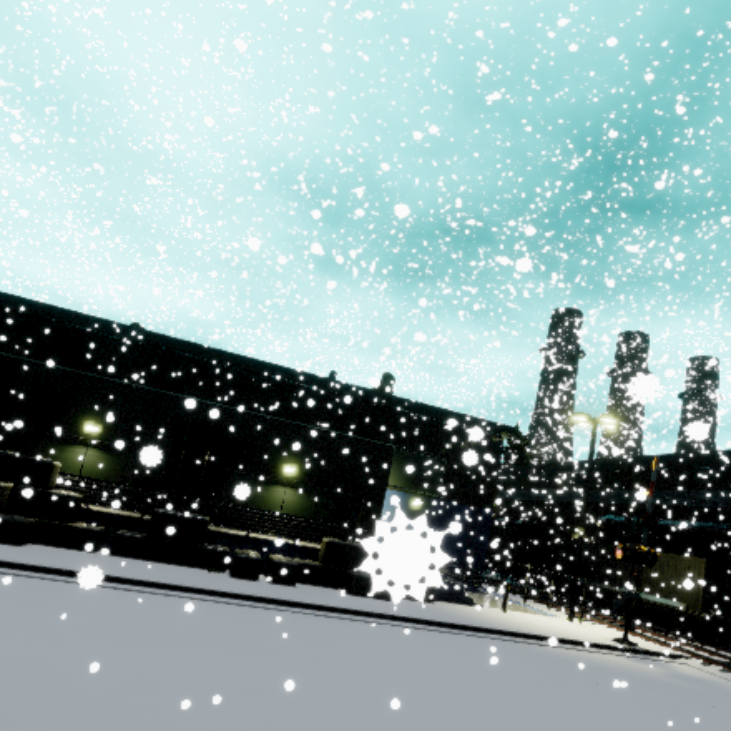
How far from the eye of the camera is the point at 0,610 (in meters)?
10.8

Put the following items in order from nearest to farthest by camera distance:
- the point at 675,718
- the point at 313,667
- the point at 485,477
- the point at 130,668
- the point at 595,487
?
the point at 130,668
the point at 313,667
the point at 675,718
the point at 485,477
the point at 595,487

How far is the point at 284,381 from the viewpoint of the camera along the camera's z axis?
1267 inches

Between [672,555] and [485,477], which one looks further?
[485,477]

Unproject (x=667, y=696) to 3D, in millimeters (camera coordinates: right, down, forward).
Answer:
(8271, 9136, 13152)

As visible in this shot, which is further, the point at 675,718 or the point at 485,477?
the point at 485,477

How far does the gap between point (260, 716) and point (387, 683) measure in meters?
3.55

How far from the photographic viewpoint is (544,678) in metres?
12.8

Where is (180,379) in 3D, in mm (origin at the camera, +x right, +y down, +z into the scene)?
(-10315, 1091, 30567)

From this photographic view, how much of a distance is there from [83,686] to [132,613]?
4.91 m

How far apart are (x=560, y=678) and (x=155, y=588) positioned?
11.7 meters

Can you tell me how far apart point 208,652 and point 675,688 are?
13597 mm

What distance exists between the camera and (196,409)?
2273 cm

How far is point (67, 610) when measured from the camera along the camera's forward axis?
1161 cm

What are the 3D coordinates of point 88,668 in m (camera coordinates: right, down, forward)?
(-4.51, 5.02, 8.41)

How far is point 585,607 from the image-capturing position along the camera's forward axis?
3121cm

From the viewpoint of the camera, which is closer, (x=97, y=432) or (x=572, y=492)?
(x=97, y=432)

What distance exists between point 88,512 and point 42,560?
414 cm

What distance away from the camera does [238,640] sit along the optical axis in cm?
1155

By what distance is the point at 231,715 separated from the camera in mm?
7498

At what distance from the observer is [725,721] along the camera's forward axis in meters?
11.7

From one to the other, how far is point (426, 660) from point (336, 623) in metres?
3.44

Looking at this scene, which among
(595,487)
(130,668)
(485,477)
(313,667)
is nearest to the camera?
(130,668)
